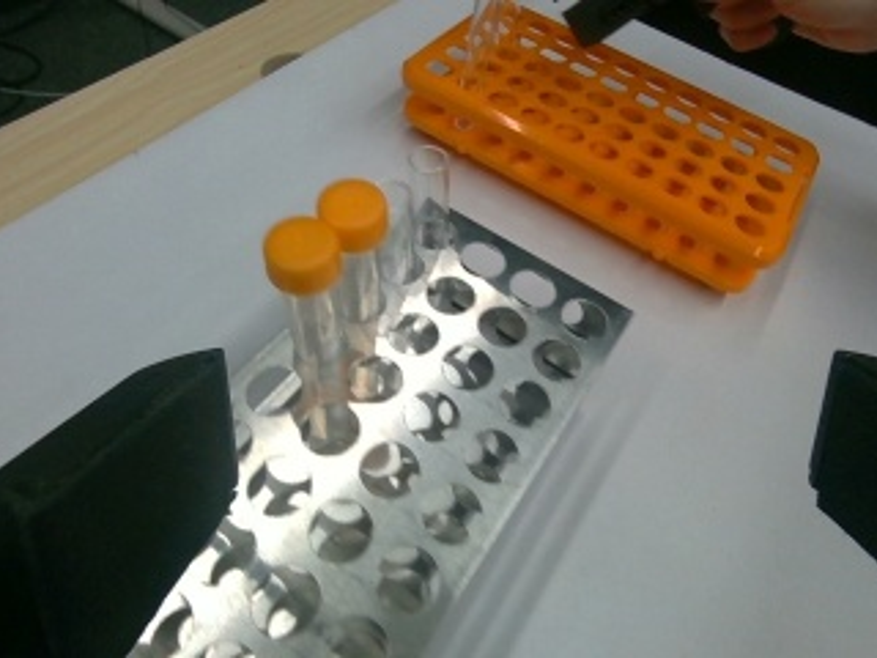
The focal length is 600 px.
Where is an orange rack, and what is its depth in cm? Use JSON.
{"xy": [681, 171], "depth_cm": 35.0}
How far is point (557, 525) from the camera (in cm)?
26.1
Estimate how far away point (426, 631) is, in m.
0.163
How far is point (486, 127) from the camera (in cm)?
35.0
